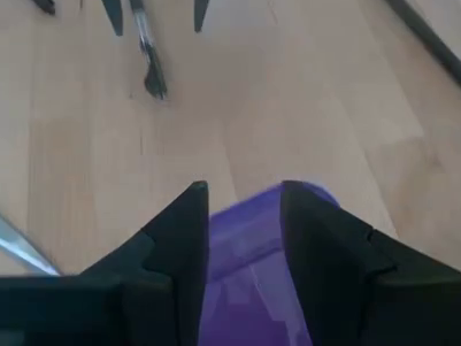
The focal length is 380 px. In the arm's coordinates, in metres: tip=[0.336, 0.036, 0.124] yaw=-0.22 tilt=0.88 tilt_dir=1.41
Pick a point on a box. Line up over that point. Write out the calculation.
Box: pixel (245, 268)
Where the gripper would land: (248, 283)
Gap right in the image ≈ -0.001 m
Gap up in the image ≈ 0.008 m
Image right, in the arm's axes = (cos(yaw), sin(yaw)) = (cos(-0.22), sin(-0.22)) = (0.976, -0.218)
Image up, in the arm's axes = (-sin(yaw), cos(yaw)) = (0.218, 0.976)
Move = gap right × image right + gap up × image up = -0.001 × (0.976, -0.218) + 0.008 × (0.218, 0.976) = (0.001, 0.008) m
Goal = tip + move = (0.336, 0.036) + (0.001, 0.008) = (0.337, 0.044) m
Distance to move = √(0.001² + 0.008²) = 0.008 m
Lined up to begin with (within 0.02 m)? 0.008 < 0.02, so yes
